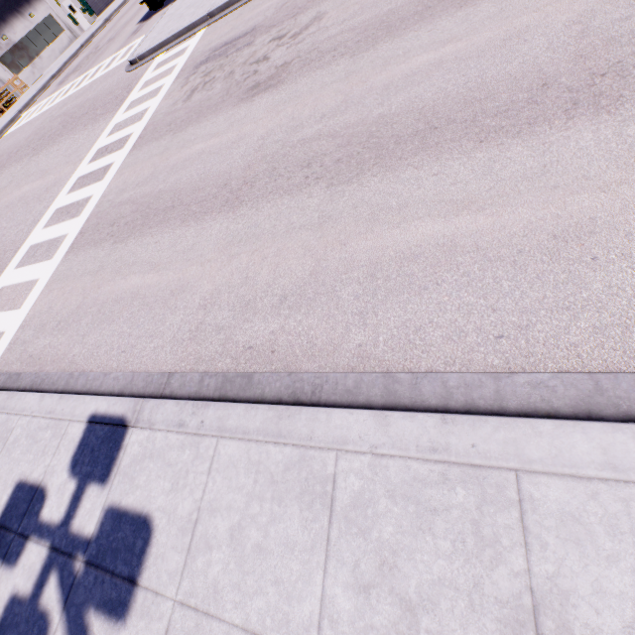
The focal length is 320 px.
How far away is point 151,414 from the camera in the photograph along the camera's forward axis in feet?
11.8

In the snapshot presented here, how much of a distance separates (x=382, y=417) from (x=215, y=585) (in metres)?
1.85

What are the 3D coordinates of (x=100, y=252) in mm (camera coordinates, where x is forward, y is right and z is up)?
(6852, -4678, 1402)

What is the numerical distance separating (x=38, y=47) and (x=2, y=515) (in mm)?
45964

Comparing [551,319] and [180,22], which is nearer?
[551,319]

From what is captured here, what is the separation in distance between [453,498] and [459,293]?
1803mm

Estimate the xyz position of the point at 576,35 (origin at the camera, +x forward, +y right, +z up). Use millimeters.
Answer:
(4105, 3355, 3650)

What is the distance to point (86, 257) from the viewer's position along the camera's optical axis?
7023 millimetres

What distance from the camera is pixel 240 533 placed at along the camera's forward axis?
2596mm

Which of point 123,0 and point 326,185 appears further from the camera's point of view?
point 123,0

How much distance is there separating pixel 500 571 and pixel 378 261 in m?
2.83

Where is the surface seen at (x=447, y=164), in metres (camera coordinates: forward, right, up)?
(3.96, 1.63, 1.91)

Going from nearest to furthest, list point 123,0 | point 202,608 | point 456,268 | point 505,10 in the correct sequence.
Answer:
point 202,608 → point 456,268 → point 505,10 → point 123,0

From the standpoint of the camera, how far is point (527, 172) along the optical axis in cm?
343

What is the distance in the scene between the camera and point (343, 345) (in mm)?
3340

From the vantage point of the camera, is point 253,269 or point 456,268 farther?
point 253,269

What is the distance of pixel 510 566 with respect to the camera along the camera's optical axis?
6.15 feet

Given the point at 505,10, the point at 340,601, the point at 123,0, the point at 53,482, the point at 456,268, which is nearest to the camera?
the point at 340,601

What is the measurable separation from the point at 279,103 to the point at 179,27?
469 inches

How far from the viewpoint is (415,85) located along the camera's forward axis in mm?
5035

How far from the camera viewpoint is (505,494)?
204cm

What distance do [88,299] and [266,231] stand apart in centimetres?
394

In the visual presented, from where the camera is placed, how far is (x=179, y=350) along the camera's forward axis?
4.35m
